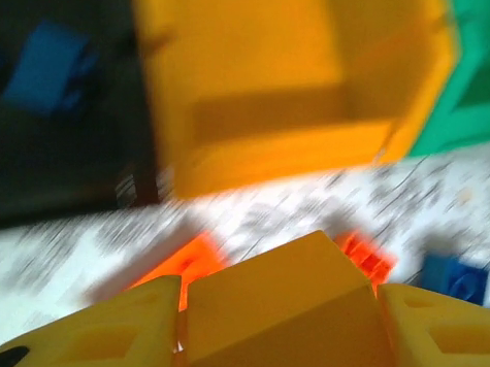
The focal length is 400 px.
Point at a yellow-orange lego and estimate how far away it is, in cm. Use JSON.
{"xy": [286, 324], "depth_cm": 7.2}
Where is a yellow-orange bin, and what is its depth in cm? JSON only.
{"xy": [297, 37], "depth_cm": 22.7}
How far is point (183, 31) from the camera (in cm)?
20.6
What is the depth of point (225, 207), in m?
0.211
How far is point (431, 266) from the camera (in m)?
0.236
